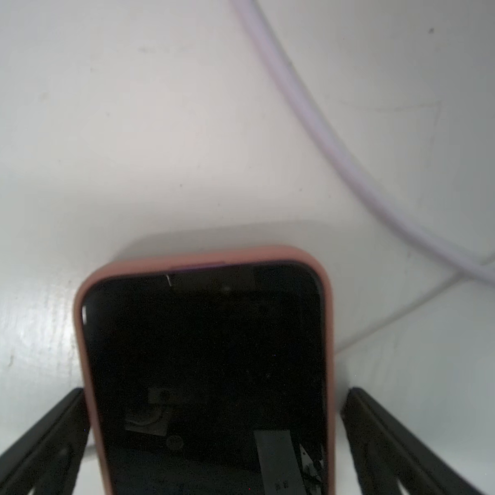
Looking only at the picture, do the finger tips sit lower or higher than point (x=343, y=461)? Higher.
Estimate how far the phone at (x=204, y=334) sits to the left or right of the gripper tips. Left 0.004 meters.
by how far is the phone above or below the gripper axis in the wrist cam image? Up 0.027 meters.
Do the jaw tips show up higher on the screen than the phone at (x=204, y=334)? No.
